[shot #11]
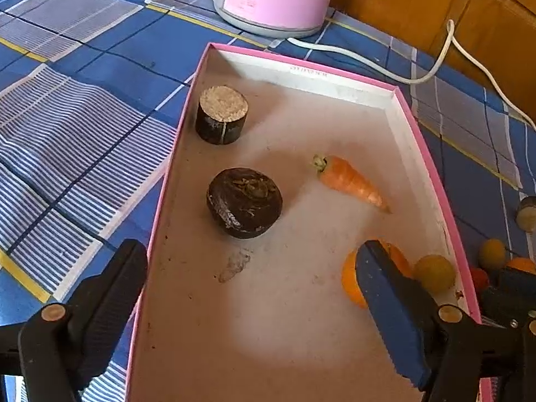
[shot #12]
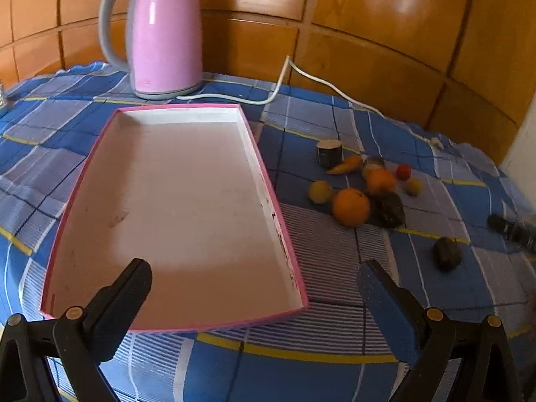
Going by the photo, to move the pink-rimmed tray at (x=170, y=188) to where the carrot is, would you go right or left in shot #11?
right
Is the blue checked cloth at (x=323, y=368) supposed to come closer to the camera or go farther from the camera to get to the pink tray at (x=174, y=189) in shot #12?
farther
